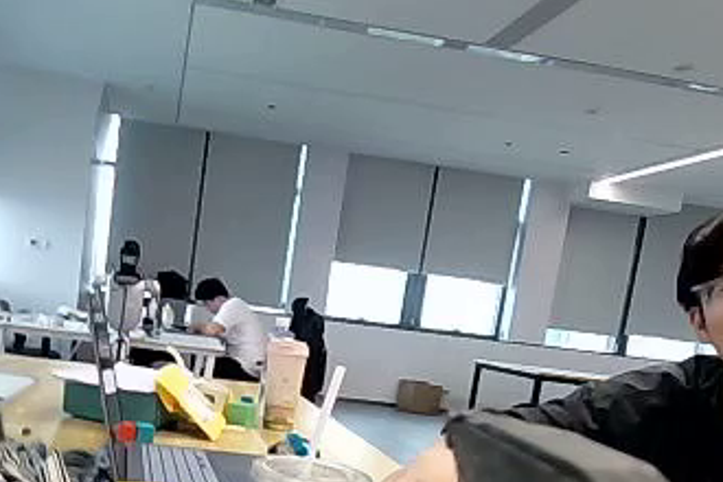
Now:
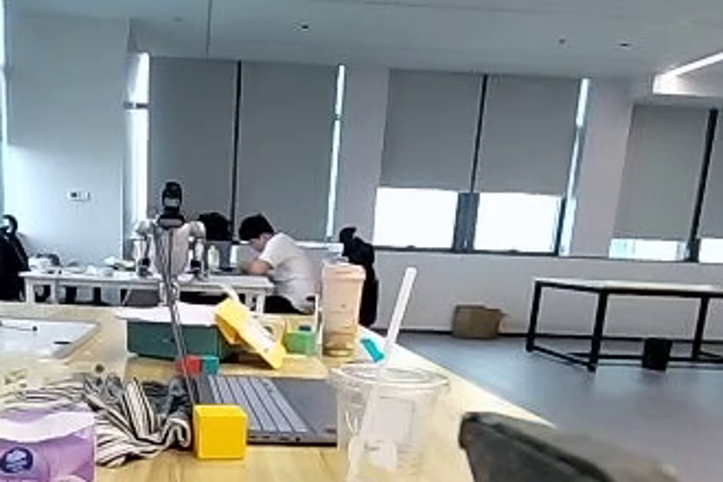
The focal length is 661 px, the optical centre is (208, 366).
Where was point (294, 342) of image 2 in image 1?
[235, 413]
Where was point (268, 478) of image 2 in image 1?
out of view
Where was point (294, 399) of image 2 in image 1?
[226, 477]
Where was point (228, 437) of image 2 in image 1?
out of view
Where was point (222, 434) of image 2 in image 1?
out of view
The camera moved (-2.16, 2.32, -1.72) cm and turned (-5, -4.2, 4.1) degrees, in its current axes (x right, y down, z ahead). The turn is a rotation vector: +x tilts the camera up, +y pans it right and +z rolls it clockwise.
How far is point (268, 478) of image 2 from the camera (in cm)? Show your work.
Same point in image 1: out of view, so can't triangulate
Depth by eye ≈ 62.2 cm
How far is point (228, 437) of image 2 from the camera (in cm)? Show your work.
Same point in image 1: out of view, so can't triangulate
Depth by eye ≈ 66.8 cm
